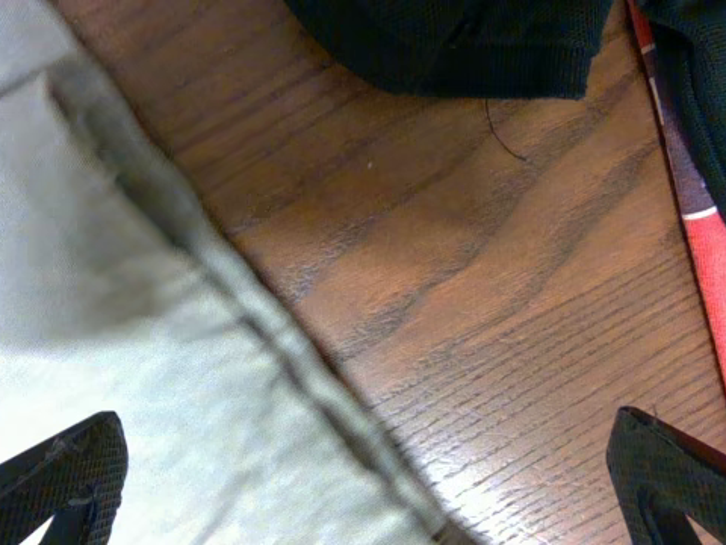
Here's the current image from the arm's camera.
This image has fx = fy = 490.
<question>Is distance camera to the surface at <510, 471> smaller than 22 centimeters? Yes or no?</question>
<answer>yes</answer>
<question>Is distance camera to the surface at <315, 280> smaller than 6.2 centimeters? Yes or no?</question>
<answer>no</answer>
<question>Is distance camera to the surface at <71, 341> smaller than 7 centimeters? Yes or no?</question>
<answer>no</answer>
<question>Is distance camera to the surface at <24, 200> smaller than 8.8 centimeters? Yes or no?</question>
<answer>no</answer>
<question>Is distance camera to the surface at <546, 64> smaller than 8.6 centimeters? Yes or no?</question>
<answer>no</answer>
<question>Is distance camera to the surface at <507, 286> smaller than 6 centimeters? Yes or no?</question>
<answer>no</answer>
